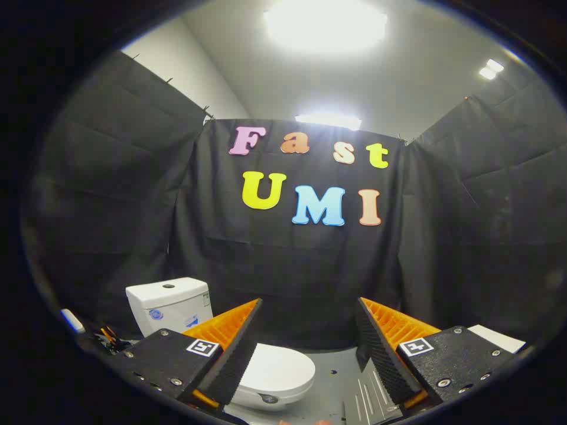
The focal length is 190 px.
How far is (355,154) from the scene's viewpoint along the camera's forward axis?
4.679 ft

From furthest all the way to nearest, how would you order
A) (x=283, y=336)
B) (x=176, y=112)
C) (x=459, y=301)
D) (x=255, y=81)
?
1. (x=255, y=81)
2. (x=176, y=112)
3. (x=283, y=336)
4. (x=459, y=301)

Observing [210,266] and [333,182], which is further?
[333,182]

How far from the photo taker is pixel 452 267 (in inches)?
23.86

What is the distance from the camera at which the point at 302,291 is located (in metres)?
1.096

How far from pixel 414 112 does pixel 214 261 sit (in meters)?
3.329

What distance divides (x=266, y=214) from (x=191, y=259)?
63.4 cm

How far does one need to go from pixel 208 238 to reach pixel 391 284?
1.253 metres

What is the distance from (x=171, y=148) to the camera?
1235 millimetres

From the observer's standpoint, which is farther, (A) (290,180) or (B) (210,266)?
(A) (290,180)

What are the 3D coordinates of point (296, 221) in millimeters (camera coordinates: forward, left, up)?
(1258, -82, -64)

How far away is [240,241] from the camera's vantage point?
1237mm

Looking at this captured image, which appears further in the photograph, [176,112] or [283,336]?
[176,112]

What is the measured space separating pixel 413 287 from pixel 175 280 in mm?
1170

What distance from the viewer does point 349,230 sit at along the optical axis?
1.204 meters

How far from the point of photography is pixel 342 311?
1035 millimetres

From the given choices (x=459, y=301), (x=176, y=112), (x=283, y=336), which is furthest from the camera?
(x=176, y=112)

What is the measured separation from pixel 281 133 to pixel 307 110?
1.759 metres

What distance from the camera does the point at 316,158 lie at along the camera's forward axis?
4.664ft

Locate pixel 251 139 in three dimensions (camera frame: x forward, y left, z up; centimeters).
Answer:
(152.2, 28.7, 70.8)

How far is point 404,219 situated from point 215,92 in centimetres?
279.1

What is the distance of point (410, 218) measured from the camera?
103.4cm

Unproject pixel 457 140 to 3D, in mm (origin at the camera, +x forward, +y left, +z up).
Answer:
(698, -965, 507)
